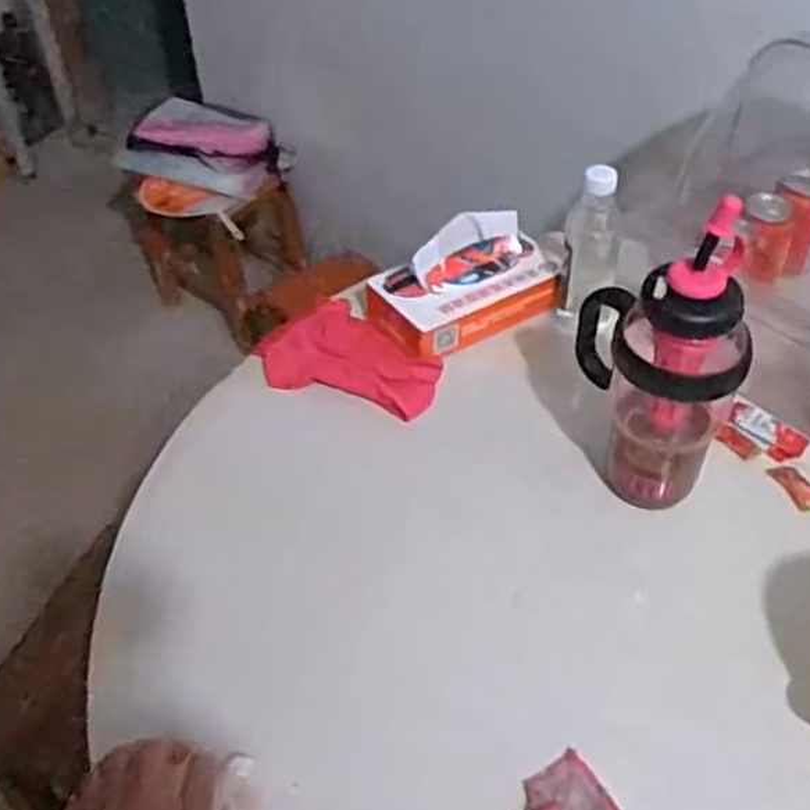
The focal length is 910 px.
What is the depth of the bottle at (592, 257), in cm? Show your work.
Edges: (586, 168), (579, 312)
Actual size ≈ 15.3 cm
Size in pixels = √((586 - 579)² + (312 - 168)²) = 144 px
Depth = focal length × actual size / size in pixels = 910 × 15.3 / 144 = 96.7 cm
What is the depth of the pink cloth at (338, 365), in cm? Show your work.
Edges: (262, 342), (437, 385)
Actual size ≈ 18.9 cm
Size in pixels = √((437 - 262)² + (385 - 342)²) = 180 px
Depth = focal length × actual size / size in pixels = 910 × 18.9 / 180 = 95.5 cm
